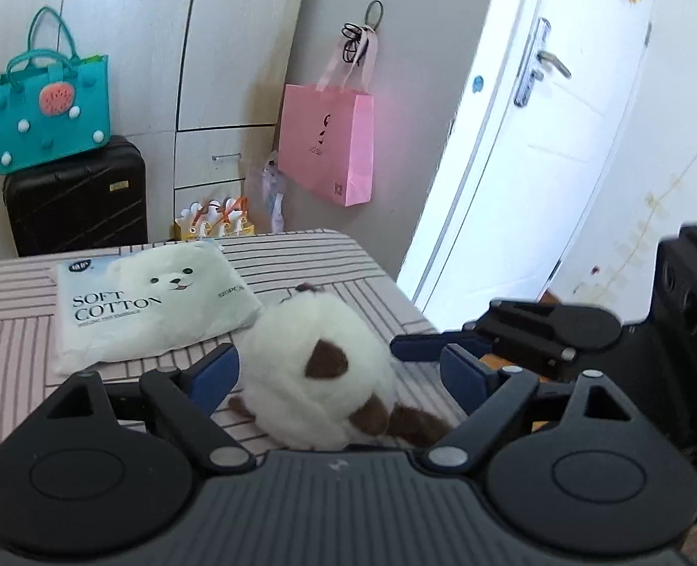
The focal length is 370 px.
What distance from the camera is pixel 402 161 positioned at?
761mm

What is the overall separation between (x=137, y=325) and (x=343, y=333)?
0.122 meters

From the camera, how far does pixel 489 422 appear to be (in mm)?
75

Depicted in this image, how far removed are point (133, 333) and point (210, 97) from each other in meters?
0.946

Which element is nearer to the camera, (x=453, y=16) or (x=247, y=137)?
(x=453, y=16)

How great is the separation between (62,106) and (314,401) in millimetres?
769

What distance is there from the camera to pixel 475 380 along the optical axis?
0.110 m

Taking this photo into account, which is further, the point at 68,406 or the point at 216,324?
the point at 216,324

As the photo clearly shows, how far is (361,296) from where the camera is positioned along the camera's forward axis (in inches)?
12.03

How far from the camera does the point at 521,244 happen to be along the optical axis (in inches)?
42.49

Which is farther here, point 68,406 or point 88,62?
point 88,62

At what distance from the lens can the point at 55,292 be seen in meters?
0.208

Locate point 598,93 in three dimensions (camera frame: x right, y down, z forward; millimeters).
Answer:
(772, -561, 834)

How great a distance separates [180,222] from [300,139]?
0.472 metres

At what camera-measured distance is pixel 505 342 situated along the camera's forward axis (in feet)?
0.614

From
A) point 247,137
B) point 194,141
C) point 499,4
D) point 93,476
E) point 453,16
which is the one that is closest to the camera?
point 93,476

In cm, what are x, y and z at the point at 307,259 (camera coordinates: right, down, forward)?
(-3.6, -2.1, 32.7)

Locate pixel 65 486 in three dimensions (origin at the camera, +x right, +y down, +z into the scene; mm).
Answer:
(-47, 35, 42)

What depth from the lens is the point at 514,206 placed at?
36.27 inches

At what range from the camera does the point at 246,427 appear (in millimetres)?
186

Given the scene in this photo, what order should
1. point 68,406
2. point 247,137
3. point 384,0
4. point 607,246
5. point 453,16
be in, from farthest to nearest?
point 607,246, point 247,137, point 384,0, point 453,16, point 68,406

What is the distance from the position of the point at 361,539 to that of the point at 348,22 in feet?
3.348

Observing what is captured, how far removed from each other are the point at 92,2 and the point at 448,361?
39.42 inches
